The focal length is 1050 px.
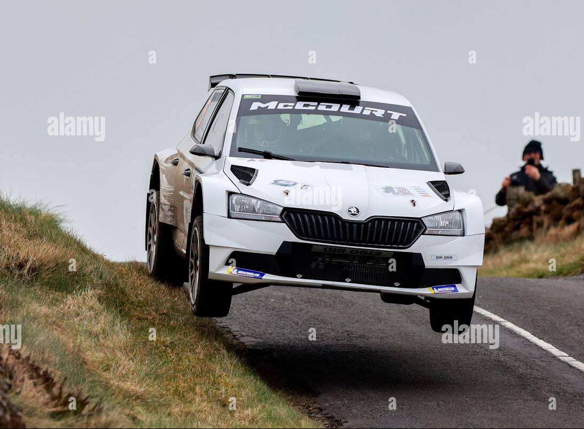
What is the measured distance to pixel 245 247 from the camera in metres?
8.03

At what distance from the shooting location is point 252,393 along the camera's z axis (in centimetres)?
787

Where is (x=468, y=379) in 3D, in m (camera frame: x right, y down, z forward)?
(1.53, 1.43, 9.10)

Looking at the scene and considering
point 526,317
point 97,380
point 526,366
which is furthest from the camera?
point 526,317

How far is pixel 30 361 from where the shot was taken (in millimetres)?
6198

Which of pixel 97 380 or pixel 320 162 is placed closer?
pixel 97 380

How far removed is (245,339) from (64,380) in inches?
175

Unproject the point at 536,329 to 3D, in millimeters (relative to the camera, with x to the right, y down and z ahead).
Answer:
(2759, 1292, 11830)

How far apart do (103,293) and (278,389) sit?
212 centimetres

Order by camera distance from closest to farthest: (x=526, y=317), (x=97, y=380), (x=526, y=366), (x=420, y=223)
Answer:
(x=97, y=380) → (x=420, y=223) → (x=526, y=366) → (x=526, y=317)

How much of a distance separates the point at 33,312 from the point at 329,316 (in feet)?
16.2

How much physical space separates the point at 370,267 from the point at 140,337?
2.17 meters

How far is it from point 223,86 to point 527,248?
694 inches

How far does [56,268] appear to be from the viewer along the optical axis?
376 inches

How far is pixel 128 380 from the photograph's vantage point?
7376mm

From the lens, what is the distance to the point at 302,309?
41.3 ft

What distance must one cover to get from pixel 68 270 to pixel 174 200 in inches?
48.7

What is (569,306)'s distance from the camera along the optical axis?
13.7 metres

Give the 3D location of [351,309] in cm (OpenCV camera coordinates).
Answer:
(72, 117, 1286)

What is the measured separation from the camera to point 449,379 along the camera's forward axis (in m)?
9.11

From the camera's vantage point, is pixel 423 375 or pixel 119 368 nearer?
pixel 119 368

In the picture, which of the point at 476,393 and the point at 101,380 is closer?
the point at 101,380

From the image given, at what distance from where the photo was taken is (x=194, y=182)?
891 centimetres
